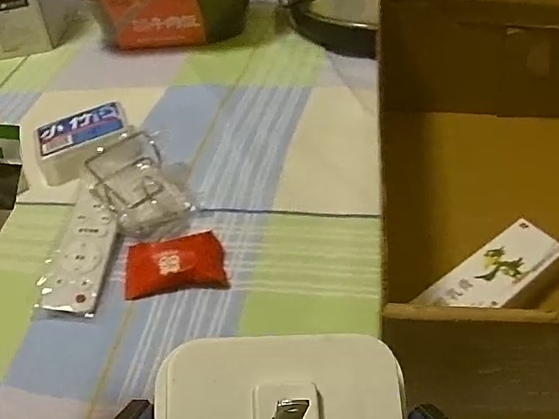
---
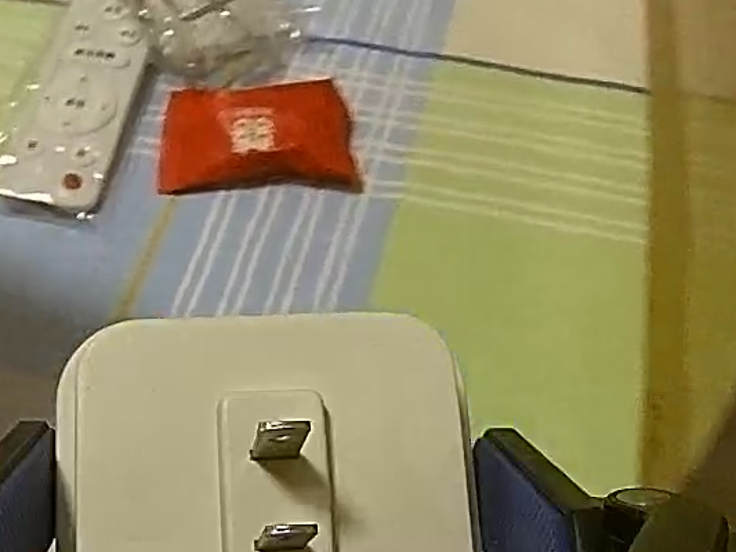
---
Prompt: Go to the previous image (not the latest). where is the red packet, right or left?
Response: Left.

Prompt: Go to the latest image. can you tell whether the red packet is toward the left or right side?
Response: Left.

